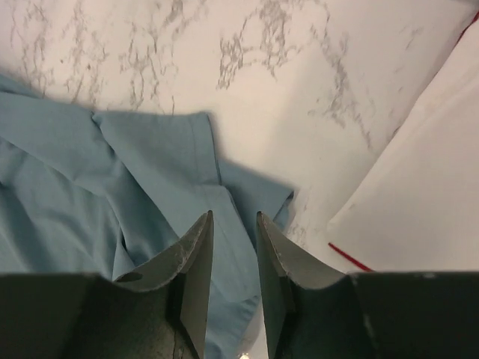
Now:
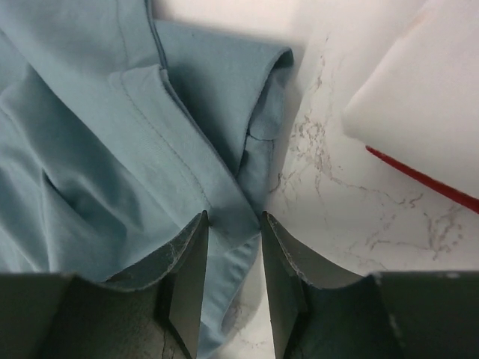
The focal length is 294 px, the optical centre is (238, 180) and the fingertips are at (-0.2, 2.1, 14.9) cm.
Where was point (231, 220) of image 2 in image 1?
[249, 278]
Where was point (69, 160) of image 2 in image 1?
[141, 232]
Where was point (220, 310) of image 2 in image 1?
[236, 339]
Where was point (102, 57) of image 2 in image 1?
[183, 173]
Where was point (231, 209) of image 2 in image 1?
[253, 273]
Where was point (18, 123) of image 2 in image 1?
[113, 203]
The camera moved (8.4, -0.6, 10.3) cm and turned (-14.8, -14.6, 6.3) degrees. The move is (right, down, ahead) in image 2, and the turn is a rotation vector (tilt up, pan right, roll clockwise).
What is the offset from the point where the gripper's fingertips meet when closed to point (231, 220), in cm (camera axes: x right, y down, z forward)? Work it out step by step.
In image 1: (249, 278)
Lens distortion: small
Without the rotation = (249, 278) rotated by (14.8, 14.6, -6.3) degrees = (331, 195)
Parallax in x = 331 - 231 = 100 px
Pixels from centre = 331 - 238 = 93 px
Depth = (focal length * move right - pixels from centre * move ahead) / parallax = (294 * 8.4 - 93 * 10.3) / 100 = (2469.6 - 957.9) / 100 = 1511.7 / 100 = 15.1 cm
Right of the camera = (x - centre x) * depth / focal length = (231 - 238) * 15.1 / 294 = -0.4 cm
Down from the camera = (y - centre y) * depth / focal length = (220 - 180) * 15.1 / 294 = 2.1 cm
From the fingertips = (right, down, depth) - fingertips = (-0.4, 2.1, 15.1) - (-0.2, 2.1, 14.9) = (-0.2, 0.0, 0.2) cm
Between the fingers? yes
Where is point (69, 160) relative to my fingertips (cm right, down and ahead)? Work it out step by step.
In image 1: (141, 232)
Lens distortion: small
Without the rotation = (141, 232) rotated by (14.8, 14.6, -6.3) degrees = (222, 160)
Parallax in x = 222 - 69 = 153 px
Pixels from centre = 222 - 238 = -16 px
Depth = (focal length * move right - pixels from centre * move ahead) / parallax = (294 * 8.4 - (-16) * 10.3) / 153 = (2469.6 - (-164.8)) / 153 = 2634.4 / 153 = 17.2 cm
Right of the camera = (x - centre x) * depth / focal length = (69 - 238) * 17.2 / 294 = -9.9 cm
Down from the camera = (y - centre y) * depth / focal length = (160 - 180) * 17.2 / 294 = -1.2 cm
From the fingertips = (right, down, depth) - fingertips = (-9.9, -1.2, 17.2) - (-0.2, 2.1, 14.9) = (-9.7, -3.3, 2.3) cm
Between the fingers? no
